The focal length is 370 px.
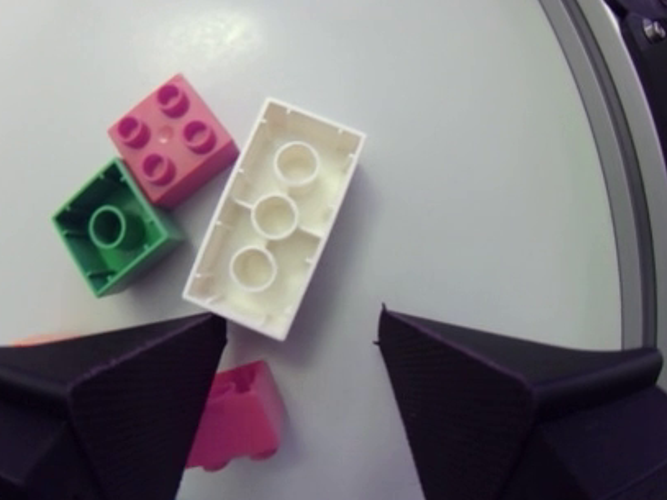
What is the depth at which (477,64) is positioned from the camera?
131 mm

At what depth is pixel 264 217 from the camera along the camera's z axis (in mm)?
100

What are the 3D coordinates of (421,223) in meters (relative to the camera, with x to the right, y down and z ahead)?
(0.031, -0.009, 0.128)

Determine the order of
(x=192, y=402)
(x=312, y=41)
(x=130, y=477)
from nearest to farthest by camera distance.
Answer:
1. (x=130, y=477)
2. (x=192, y=402)
3. (x=312, y=41)

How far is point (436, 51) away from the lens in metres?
0.129

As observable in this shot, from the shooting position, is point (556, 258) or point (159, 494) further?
point (556, 258)

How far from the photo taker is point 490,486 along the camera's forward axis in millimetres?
60

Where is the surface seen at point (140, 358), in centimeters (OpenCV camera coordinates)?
(-4.0, 2.4, 6.9)

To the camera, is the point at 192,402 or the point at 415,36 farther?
the point at 415,36

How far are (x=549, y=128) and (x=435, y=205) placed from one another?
0.220 feet

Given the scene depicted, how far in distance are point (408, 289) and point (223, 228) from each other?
6.6 cm

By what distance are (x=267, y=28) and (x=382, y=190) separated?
7.6cm

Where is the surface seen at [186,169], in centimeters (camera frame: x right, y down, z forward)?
(-4.3, -2.3, 10.1)

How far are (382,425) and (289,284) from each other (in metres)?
0.068

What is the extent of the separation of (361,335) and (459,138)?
0.261 ft

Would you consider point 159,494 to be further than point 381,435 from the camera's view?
No

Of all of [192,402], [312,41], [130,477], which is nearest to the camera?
[130,477]

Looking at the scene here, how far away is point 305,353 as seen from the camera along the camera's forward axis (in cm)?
12.4

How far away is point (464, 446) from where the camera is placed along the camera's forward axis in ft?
0.236

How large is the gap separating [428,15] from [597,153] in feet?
0.324

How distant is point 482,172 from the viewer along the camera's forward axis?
0.428ft

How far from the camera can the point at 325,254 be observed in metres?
0.124

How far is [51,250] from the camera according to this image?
114mm
